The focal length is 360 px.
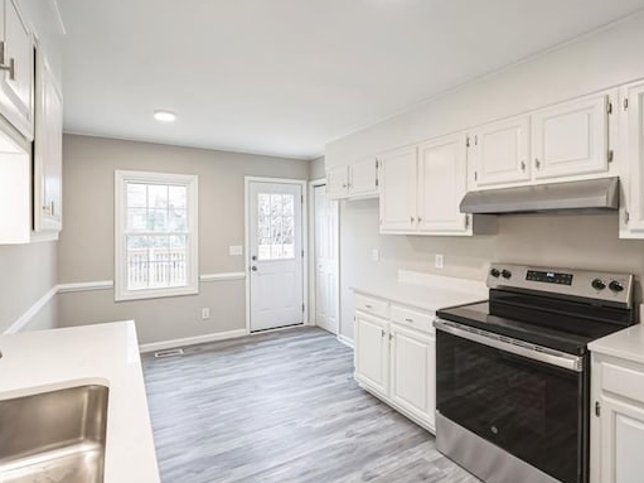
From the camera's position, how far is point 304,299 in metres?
5.26

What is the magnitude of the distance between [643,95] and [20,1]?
2614 millimetres

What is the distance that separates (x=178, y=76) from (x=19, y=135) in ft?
5.19

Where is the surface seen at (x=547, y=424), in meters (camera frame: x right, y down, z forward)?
(1.09, 0.89, 1.86)

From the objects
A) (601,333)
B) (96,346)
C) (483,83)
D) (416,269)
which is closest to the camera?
(96,346)

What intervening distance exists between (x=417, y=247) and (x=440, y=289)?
0.46m

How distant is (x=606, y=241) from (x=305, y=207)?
359cm

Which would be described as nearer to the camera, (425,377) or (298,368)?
(425,377)

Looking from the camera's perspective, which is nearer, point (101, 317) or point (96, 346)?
point (96, 346)

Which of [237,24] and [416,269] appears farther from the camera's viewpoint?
[416,269]

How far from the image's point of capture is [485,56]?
2.22m

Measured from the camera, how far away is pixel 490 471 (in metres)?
2.11

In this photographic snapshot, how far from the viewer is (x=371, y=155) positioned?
3.49 meters

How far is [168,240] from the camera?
4.24m

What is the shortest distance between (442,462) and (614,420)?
1.01 meters

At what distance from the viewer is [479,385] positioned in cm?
215

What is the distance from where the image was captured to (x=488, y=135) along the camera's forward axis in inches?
97.6

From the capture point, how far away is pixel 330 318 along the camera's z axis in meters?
4.92

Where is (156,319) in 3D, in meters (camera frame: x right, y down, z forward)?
(-1.99, 0.93, 4.13)

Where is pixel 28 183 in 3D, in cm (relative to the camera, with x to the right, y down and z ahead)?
(-98, -19, 110)

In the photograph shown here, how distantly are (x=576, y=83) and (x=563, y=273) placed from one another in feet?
3.55

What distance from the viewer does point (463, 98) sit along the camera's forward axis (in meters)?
2.64

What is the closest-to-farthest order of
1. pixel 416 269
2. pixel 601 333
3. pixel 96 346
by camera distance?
pixel 96 346, pixel 601 333, pixel 416 269
